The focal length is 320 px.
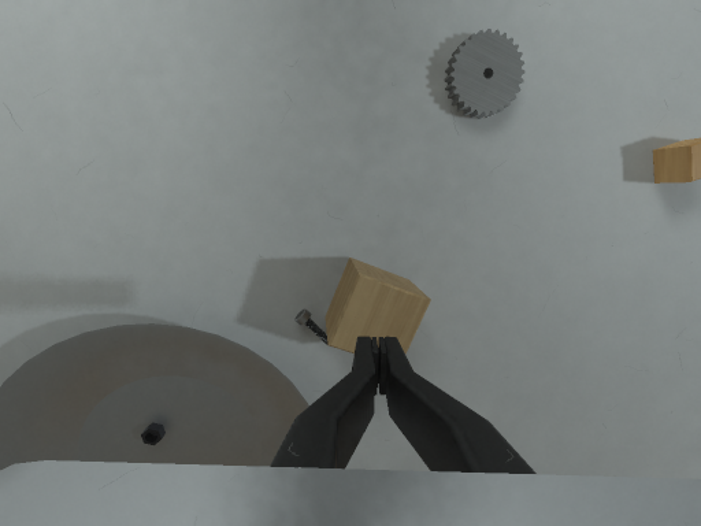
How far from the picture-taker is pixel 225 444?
0.248 m

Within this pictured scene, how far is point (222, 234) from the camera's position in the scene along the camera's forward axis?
0.713 feet

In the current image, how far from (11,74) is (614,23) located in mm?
383

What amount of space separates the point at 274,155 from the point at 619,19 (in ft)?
0.831

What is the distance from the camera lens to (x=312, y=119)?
0.208m

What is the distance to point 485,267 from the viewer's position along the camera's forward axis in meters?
0.245

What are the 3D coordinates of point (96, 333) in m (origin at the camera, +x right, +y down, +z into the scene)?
(-0.159, 0.044, 0.198)

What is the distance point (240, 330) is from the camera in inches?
9.19

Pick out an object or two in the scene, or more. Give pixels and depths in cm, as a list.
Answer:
- gear [494, 71]: 20.5 cm
- bolt [306, 318]: 22.6 cm
- block [374, 307]: 18.9 cm
- nut [151, 437]: 23.6 cm
- plate [141, 388]: 23.0 cm

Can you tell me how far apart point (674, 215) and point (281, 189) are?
1.018ft

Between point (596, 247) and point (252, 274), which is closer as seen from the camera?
point (252, 274)

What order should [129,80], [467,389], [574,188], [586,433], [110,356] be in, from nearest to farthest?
[129,80], [110,356], [574,188], [467,389], [586,433]

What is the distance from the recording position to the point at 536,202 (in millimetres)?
238

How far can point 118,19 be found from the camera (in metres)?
0.184

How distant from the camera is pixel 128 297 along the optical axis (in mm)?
219

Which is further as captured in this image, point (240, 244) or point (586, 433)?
point (586, 433)

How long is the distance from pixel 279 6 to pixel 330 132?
0.077 metres

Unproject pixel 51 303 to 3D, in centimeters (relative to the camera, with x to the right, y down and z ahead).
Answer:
(-20.2, 2.7, 21.4)
